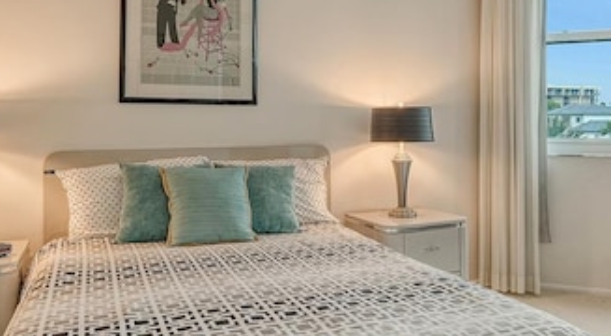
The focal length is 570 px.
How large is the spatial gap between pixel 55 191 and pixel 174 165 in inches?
23.8

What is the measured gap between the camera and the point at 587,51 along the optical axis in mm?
3754

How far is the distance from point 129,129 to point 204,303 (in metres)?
1.54

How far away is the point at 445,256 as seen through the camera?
327cm

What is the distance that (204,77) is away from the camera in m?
3.20

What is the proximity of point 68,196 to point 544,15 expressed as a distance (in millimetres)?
3086

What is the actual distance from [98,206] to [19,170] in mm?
467

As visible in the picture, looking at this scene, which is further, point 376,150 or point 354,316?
point 376,150

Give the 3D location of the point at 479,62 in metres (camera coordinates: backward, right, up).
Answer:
(-3.86, 1.22, 0.74)

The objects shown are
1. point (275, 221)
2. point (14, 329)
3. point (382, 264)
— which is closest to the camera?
point (14, 329)

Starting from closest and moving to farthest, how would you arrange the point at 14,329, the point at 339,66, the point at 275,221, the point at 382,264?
the point at 14,329 → the point at 382,264 → the point at 275,221 → the point at 339,66

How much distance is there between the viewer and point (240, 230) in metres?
2.65

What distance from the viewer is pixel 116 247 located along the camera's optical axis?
2589 mm

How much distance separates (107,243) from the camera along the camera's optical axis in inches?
105

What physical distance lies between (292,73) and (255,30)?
34 centimetres

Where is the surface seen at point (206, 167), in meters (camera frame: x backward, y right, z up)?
(-2.84, -0.48, 0.01)

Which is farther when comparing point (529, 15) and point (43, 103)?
point (529, 15)

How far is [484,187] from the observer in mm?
3843

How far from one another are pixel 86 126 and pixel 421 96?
2.08 meters

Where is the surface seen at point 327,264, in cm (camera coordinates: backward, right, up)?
(-228, 9, -37)

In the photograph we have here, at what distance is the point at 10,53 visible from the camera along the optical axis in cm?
285

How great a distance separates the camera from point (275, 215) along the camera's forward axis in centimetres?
284
